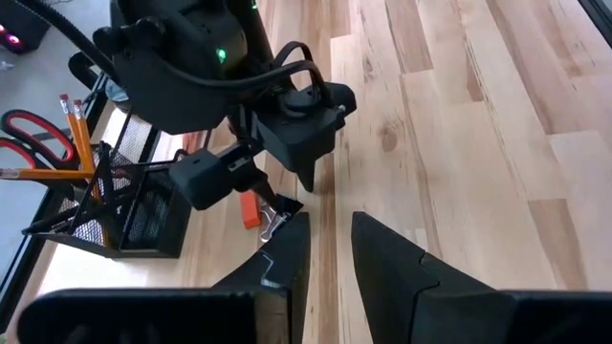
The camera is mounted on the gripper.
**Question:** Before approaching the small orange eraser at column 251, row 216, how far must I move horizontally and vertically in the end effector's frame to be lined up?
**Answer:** left 7.2cm, down 10.2cm

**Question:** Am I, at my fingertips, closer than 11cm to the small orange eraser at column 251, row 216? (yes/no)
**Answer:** no

